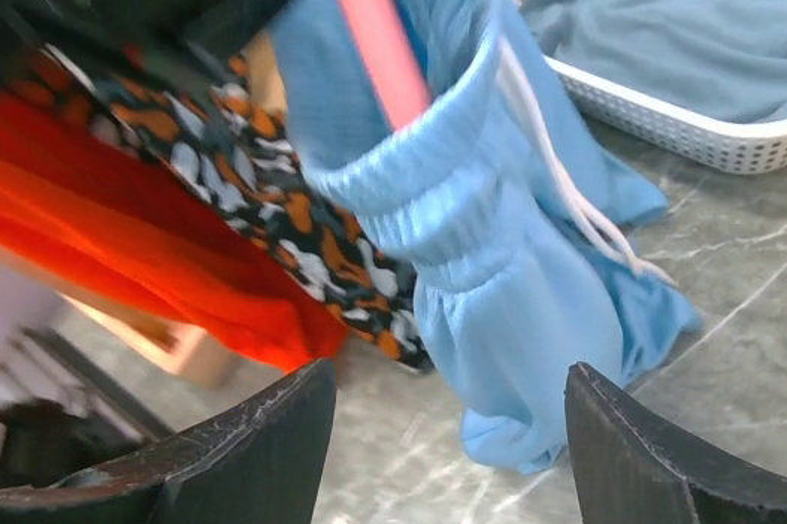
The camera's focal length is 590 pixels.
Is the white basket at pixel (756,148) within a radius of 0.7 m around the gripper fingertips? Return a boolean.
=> True
